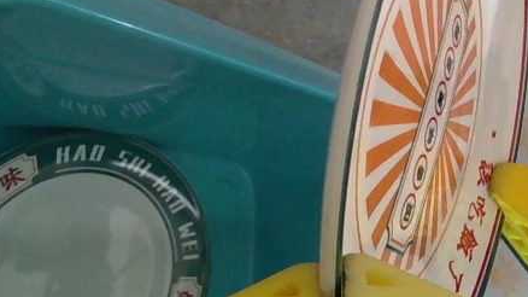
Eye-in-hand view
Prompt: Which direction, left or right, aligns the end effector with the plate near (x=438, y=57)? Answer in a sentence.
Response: Horizontally, the plate near (x=438, y=57) is offset from the gripper to the right.

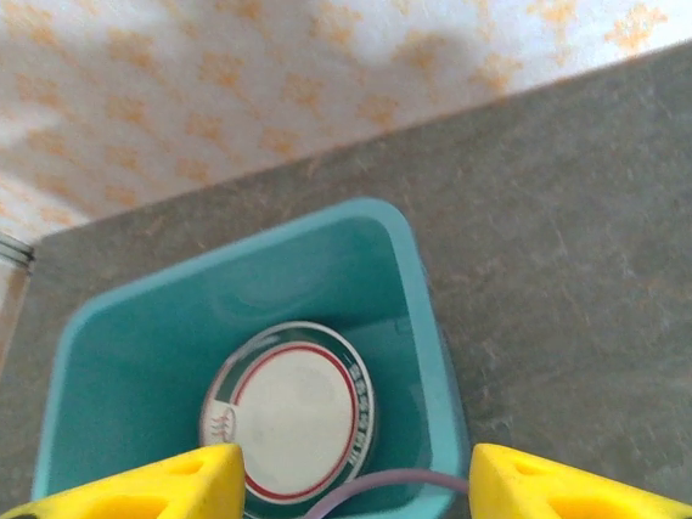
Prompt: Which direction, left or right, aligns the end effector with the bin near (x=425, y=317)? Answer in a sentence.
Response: Horizontally, the bin near (x=425, y=317) is offset from the gripper to the right.

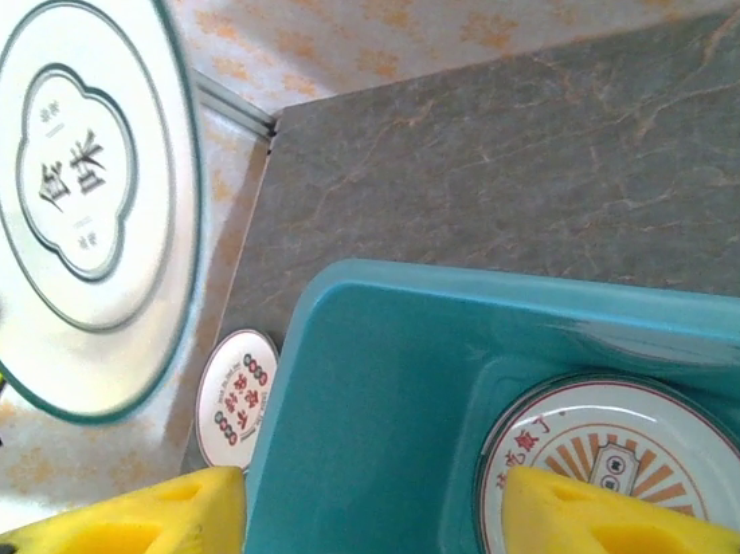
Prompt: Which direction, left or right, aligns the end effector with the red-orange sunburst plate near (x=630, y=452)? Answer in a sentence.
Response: Horizontally, the red-orange sunburst plate near (x=630, y=452) is offset from the gripper to the right.

